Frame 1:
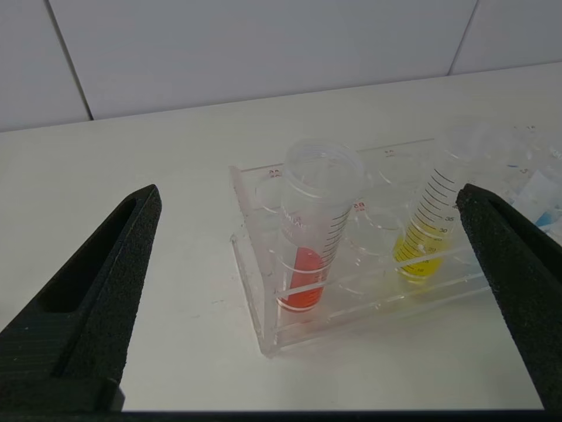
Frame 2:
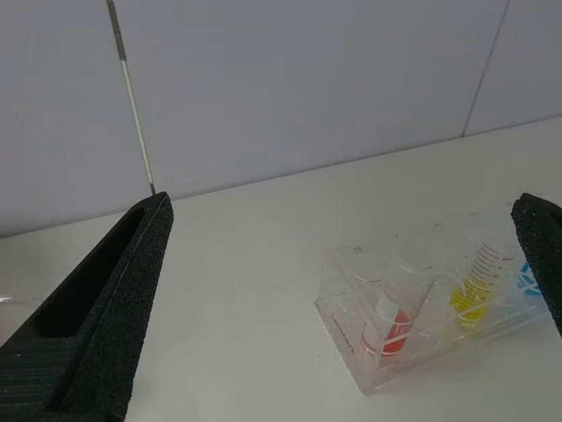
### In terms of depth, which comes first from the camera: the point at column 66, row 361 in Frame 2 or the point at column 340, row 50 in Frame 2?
The point at column 66, row 361 in Frame 2.

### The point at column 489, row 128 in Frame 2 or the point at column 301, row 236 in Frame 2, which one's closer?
The point at column 301, row 236 in Frame 2.

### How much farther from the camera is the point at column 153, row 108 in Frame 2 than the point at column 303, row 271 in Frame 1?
21.9 cm.

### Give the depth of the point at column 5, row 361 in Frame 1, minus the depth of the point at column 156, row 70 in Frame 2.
-31.3 cm.

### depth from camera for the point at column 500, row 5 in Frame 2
45.9 cm.

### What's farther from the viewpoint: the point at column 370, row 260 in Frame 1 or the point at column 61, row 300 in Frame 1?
The point at column 370, row 260 in Frame 1.

